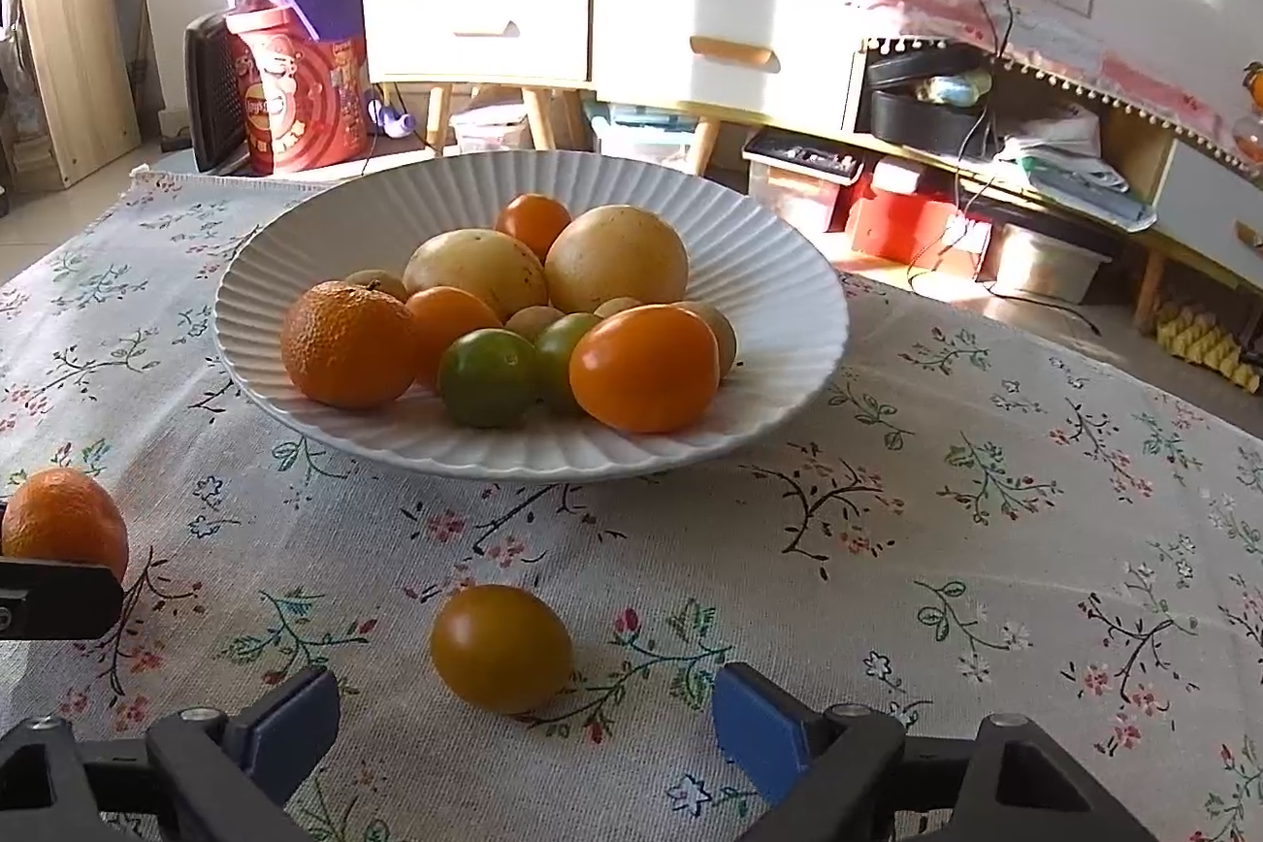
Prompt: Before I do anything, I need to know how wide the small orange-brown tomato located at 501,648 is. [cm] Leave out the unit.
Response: 3.1

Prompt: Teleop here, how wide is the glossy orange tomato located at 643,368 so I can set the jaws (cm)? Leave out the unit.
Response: 3.7

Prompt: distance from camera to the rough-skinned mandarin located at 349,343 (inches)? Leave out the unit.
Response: 6.7

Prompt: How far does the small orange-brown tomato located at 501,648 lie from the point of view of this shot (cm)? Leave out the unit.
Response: 15.0

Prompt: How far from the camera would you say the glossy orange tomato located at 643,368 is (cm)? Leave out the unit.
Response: 16.7

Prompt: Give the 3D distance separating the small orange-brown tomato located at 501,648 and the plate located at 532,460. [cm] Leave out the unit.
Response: 4.4

